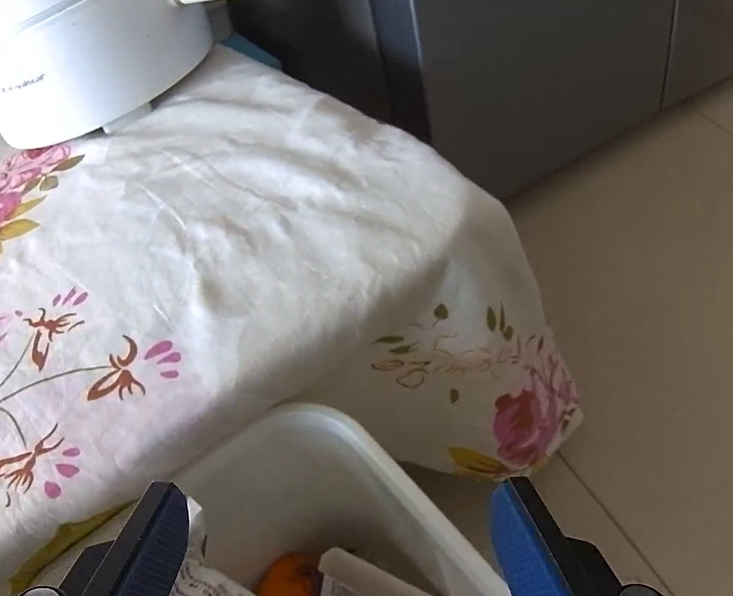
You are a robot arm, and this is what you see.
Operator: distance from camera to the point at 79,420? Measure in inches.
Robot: 9.3 in
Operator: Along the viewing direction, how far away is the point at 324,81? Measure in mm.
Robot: 668 mm
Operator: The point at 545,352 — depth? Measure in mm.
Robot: 412 mm
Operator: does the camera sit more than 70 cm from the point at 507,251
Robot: No
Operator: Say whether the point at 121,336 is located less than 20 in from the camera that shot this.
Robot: Yes
